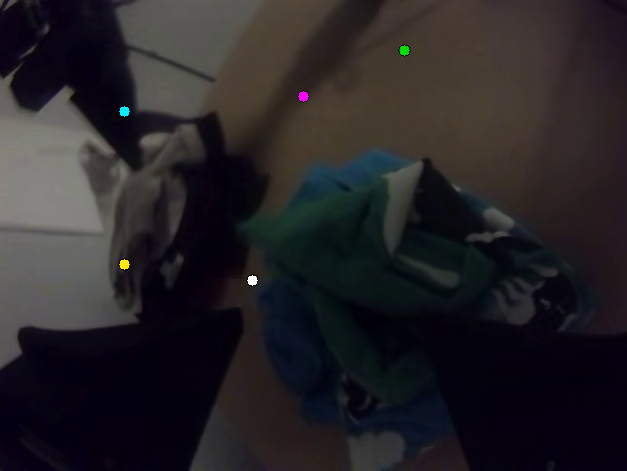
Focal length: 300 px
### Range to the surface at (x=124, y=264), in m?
0.303

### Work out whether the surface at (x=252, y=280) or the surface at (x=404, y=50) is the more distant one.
surface at (x=252, y=280)

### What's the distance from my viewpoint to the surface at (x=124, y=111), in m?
0.175

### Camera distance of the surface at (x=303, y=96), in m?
0.347

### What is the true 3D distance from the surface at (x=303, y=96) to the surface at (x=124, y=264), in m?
0.298

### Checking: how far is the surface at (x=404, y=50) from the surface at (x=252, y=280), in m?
0.327

